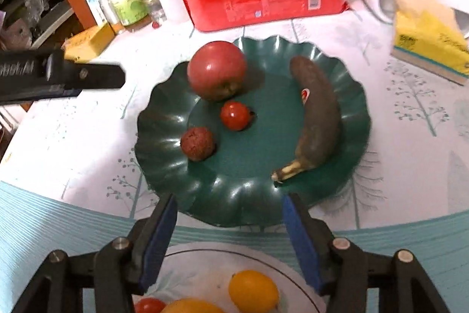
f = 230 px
[request] Reading across the image the way English is read, which one comes later, the blackened banana near (316,112) or the small tomato near (235,115)?
[reply] the blackened banana
[request] If you wanted to hide one of these under the other, which would go underneath, the red apple near (217,70) or the small tomato near (235,115)?
[reply] the small tomato
[request] Which way would you flick the blackened banana near (316,112), left or right from the camera's view, to widen its gap to the small tomato near (235,115)?
[reply] right
[request] Would you advise leaving a bigger empty area for the small tomato near (235,115) than for the red apple near (217,70) on a desk?
[reply] no
[request] If the photo were rotated a quarter turn clockwise, would the dark green plate near (161,150) end up nearer the bottom or top?
[reply] top
